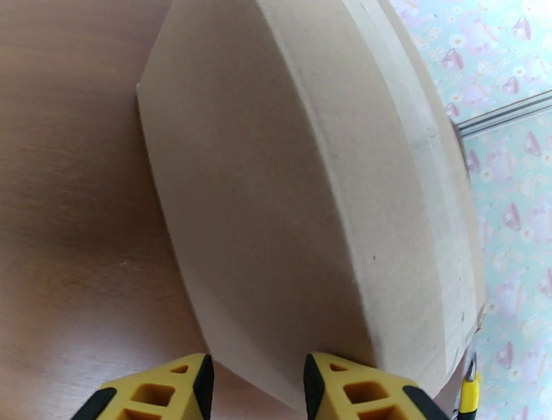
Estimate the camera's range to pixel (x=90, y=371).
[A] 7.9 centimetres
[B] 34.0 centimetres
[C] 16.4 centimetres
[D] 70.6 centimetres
C
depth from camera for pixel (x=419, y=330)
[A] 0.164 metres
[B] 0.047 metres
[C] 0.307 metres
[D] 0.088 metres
D
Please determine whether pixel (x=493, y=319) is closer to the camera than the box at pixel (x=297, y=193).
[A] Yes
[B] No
B
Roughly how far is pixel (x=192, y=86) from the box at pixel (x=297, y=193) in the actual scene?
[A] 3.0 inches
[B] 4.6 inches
A
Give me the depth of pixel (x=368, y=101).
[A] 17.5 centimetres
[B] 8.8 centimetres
B
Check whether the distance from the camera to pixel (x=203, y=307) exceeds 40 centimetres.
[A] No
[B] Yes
A
